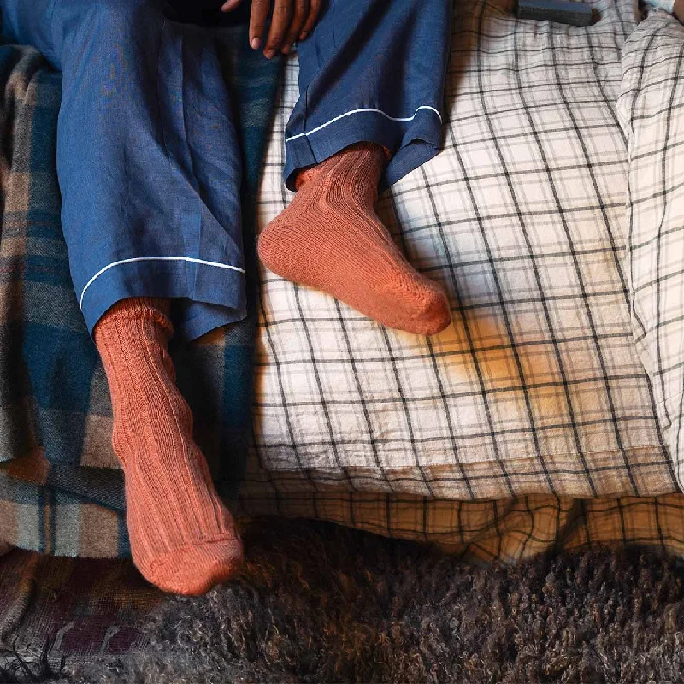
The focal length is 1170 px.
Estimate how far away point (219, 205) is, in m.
1.457
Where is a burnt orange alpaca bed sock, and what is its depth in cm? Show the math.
Position in the image: (161, 456)
Endpoints: (122, 300), (197, 592)
Size in pixels = sqrt((197 - 122)^2 + (592 - 300)^2) = 301 px
True size: about 33.4 cm
Depth = focal length * true size / size in pixels = 1170 * 33.4 / 301 = 129.8 cm
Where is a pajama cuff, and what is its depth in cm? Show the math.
Position in the image: (171, 282)
Endpoints: (84, 287), (244, 294)
Size in pixels = sqrt((244 - 84)^2 + (294 - 287)^2) = 160 px
True size: about 19.3 cm
Depth = focal length * true size / size in pixels = 1170 * 19.3 / 160 = 141.1 cm
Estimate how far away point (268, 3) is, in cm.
161.4
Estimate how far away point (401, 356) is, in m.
1.411
